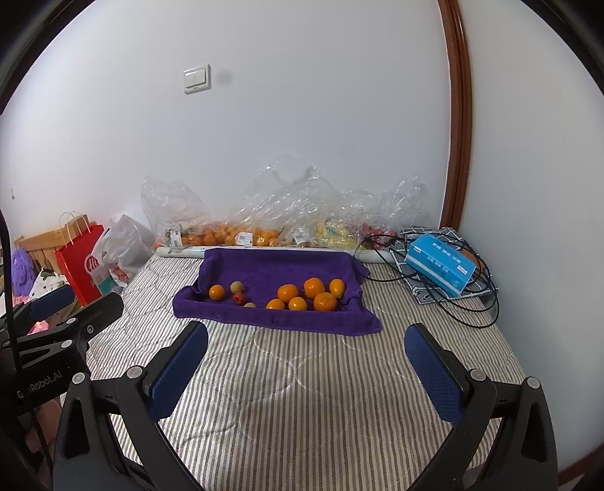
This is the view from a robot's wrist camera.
In this image, the depth of the spot at pixel <222, 146> is roughly 602 millimeters.
In this image, the depth of the spot at pixel <107, 244> is roughly 549 millimeters.
In this image, the depth of the spot at pixel <280, 241> is roughly 626 millimeters.
In this image, the depth of the spot at pixel <398, 190> is roughly 600 millimeters.
In this image, the depth of the spot at pixel <179, 249> is roughly 597 millimeters.
